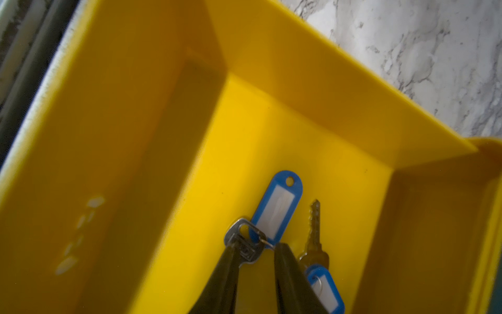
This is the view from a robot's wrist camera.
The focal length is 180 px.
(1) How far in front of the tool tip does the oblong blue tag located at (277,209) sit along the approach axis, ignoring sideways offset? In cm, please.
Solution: Estimated 2.4 centimetres.
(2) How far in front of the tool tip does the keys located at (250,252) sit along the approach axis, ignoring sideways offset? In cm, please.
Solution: Estimated 0.9 centimetres.
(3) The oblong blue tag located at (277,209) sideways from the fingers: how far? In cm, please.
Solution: I'd say 1.5 centimetres right.
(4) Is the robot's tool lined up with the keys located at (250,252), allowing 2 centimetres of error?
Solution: yes
